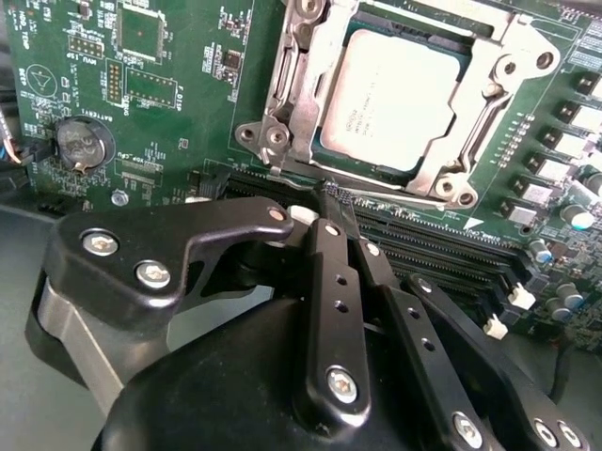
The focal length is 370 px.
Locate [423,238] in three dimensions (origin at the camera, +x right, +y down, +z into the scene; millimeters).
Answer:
(55, 7, 165)

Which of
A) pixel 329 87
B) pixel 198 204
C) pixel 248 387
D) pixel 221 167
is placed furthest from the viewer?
pixel 221 167

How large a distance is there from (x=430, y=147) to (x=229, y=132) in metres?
0.078

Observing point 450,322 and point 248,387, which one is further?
point 450,322

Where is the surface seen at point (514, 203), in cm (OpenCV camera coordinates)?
(8.7, -0.8, 15.0)

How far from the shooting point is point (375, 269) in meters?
0.117

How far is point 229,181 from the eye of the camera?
0.157 m

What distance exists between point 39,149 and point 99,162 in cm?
2.4

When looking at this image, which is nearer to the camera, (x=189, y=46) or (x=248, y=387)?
(x=248, y=387)

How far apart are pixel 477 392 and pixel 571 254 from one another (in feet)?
0.354

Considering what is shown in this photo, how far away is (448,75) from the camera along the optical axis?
0.125 m

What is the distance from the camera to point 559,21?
0.394ft

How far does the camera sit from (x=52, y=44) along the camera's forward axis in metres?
0.140

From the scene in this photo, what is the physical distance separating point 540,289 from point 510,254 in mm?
19

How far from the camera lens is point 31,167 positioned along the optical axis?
16.9cm

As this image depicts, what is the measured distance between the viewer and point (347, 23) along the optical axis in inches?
4.70

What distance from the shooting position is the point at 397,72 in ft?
0.411
